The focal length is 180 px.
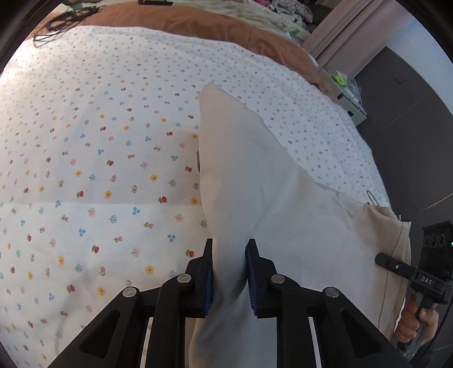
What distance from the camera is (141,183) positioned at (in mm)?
152

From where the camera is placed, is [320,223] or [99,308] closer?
[99,308]

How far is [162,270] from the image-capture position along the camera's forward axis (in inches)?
4.85

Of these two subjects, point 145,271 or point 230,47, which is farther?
point 230,47

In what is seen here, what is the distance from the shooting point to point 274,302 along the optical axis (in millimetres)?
62

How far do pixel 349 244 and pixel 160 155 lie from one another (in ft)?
0.919

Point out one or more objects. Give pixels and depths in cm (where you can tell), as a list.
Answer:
- brown blanket [198,21]
- floral bed cover [96,169]: 13.8 cm
- large beige garment [257,175]
- black cable [61,21]

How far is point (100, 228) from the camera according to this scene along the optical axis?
0.118 metres

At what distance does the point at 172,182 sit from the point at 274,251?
0.118 metres

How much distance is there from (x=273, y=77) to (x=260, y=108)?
187 mm

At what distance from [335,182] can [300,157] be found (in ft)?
0.290

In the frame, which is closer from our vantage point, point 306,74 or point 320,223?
point 320,223

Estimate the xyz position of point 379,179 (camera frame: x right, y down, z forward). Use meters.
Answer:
(0.528, -0.028, 0.453)

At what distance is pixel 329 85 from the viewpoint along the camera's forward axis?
0.660 m

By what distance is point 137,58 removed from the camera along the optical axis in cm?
25.0

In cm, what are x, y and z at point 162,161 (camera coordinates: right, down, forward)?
(-6.5, -2.3, 17.1)

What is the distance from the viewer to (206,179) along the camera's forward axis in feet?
0.472

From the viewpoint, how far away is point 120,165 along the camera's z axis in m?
0.151
